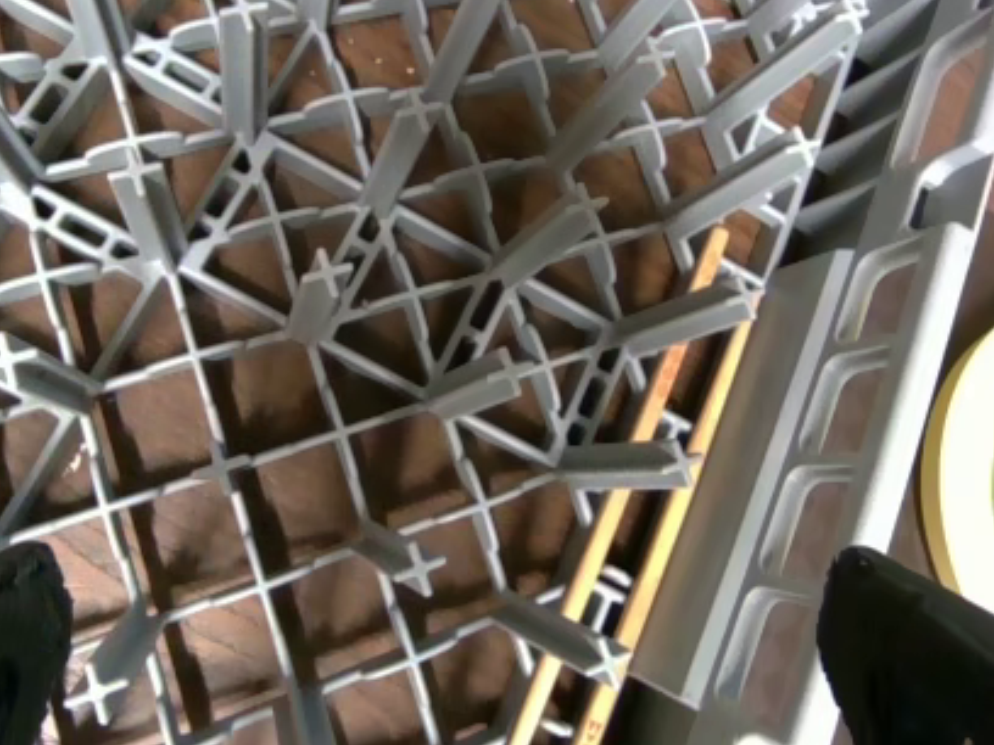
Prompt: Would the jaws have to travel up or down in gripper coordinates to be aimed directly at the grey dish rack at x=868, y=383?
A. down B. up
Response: A

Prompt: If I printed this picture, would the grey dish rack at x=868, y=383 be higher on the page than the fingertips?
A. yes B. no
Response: A

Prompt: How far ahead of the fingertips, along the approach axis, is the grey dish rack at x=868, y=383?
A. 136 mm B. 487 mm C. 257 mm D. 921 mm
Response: A

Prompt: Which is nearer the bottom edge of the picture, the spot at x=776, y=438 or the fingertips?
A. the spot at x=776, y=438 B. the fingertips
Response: B

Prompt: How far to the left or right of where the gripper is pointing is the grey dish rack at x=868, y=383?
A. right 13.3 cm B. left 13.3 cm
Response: A

